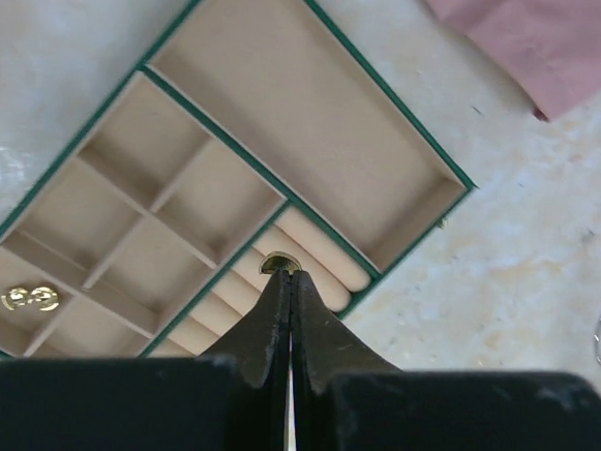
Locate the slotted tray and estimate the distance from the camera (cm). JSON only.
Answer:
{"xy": [310, 97], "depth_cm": 21.2}

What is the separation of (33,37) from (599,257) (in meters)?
0.338

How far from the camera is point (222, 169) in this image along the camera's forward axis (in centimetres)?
21.5

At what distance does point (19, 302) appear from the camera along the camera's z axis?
214 millimetres

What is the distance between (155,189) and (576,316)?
28.3cm

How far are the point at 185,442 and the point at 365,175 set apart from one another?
0.211m

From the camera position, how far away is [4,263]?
0.691ft

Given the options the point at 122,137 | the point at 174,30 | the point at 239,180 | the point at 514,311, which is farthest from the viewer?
the point at 514,311

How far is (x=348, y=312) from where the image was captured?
237 millimetres

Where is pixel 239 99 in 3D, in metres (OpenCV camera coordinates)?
(-0.028, -0.058, 0.205)

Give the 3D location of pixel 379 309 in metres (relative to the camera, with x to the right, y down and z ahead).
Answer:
(0.047, 0.050, 0.268)

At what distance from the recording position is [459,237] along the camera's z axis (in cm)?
26.2

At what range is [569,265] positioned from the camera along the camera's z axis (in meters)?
0.287

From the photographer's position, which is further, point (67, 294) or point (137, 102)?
point (67, 294)

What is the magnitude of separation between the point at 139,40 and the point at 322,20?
0.080 metres

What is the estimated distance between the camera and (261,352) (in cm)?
8.0

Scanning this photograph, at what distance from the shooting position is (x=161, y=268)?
22.7cm
